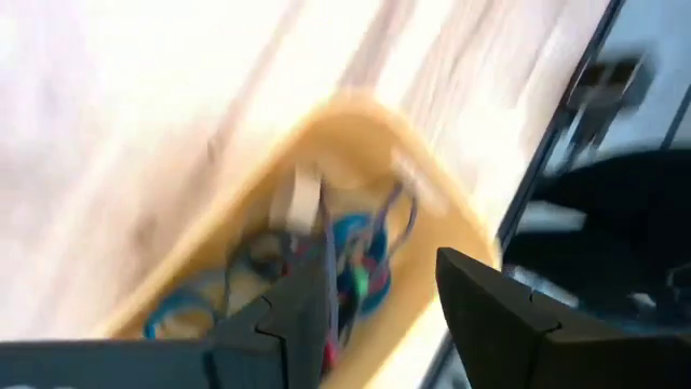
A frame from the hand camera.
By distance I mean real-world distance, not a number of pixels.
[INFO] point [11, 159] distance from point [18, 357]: 19.1 centimetres
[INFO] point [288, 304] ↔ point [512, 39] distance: 30.0 centimetres
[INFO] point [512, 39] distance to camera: 28.4 centimetres
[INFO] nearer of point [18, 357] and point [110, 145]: Point [18, 357]
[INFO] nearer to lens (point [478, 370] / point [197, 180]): Point [478, 370]
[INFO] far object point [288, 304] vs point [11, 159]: Point [11, 159]
